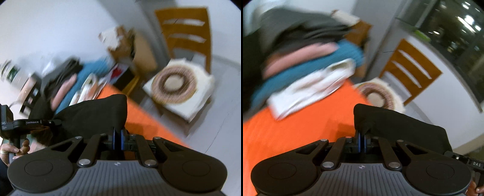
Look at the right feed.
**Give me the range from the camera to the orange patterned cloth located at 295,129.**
Around 25.7 centimetres.

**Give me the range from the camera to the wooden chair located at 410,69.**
Around 81.7 centimetres.

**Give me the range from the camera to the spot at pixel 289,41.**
Around 17.7 centimetres.

